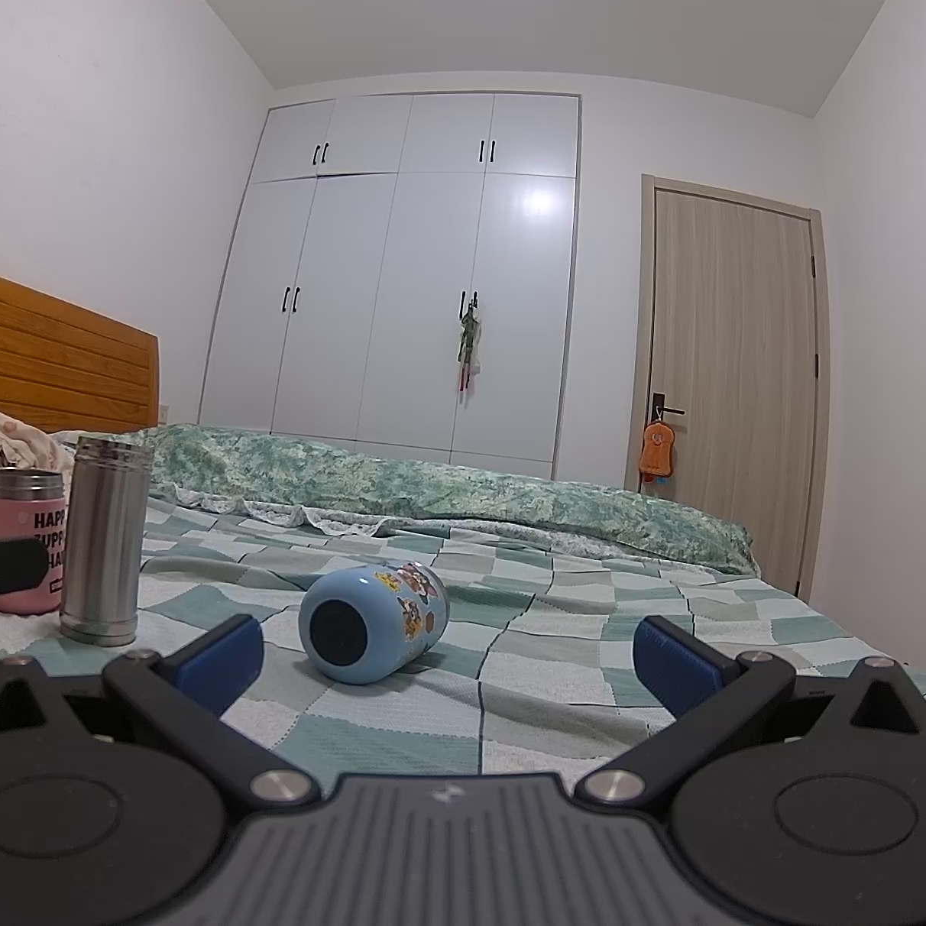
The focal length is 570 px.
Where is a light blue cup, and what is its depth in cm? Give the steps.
Location: (373, 625)
Edge pixels: (359, 565), (389, 675)
Span in pixels = √((389 − 359)² + (675 − 565)²) = 114 px
Physical span ≈ 7.7 cm
Depth = focal length × physical span ÷ span in pixels = 570 × 7.7 ÷ 114 = 38.5 cm
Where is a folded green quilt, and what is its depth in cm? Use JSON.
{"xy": [450, 487], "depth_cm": 122.8}
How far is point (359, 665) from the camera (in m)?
0.360
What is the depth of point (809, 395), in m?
2.123
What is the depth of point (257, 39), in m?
2.172
